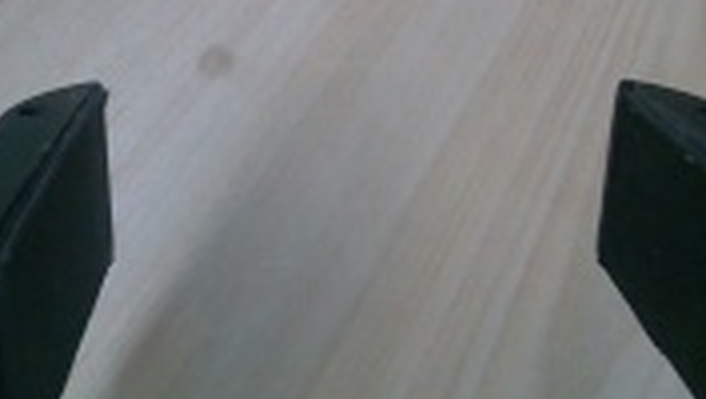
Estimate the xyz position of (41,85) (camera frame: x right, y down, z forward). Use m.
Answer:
(-0.054, -0.020, 0.146)

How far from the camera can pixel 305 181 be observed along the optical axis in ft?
0.493

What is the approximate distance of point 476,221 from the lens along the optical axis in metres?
0.154

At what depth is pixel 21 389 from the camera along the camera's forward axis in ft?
0.238

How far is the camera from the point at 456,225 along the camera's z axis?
0.502 ft

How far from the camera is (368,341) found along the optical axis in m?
0.144

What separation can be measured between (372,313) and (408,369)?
10mm

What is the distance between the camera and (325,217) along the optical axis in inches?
5.86

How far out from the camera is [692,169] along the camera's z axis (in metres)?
0.084

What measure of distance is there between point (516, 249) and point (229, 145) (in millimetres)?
52

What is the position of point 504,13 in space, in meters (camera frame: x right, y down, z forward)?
(0.029, -0.037, 0.170)

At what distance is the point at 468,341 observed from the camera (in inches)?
5.78

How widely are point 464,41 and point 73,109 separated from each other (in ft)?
0.312

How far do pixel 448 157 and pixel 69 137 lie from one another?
8.6 centimetres

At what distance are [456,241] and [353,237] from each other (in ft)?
0.059

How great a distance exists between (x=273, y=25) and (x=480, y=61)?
0.040 meters

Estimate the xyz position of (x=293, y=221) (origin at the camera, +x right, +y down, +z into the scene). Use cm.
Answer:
(-1.0, 0.3, 14.8)

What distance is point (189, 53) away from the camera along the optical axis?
0.154 metres
